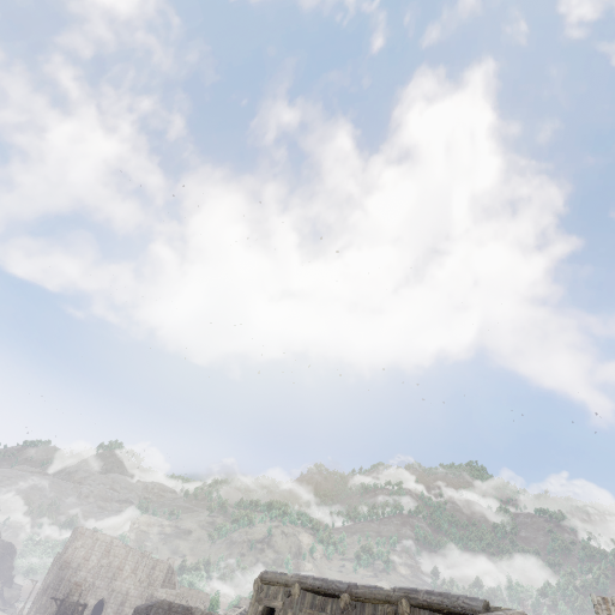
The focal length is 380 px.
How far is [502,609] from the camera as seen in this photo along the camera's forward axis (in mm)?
11152

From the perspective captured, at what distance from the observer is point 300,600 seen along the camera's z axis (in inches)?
520

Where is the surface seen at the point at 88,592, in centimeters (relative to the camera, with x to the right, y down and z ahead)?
(-2983, 3946, 4997)

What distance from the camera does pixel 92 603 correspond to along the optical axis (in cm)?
5700

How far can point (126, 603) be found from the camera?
195 feet

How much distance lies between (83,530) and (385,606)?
68.3 m

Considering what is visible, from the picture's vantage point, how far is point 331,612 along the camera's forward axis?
12.3 meters

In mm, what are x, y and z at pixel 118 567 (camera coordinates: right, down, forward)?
(-31244, 43684, 60791)

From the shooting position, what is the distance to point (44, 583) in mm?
60623

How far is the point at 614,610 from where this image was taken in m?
20.0

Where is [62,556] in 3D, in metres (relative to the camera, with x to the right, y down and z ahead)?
(-40.01, 41.67, 60.12)

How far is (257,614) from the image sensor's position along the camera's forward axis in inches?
548

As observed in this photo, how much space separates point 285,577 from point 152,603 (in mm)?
45728

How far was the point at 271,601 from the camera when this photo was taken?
1382 centimetres
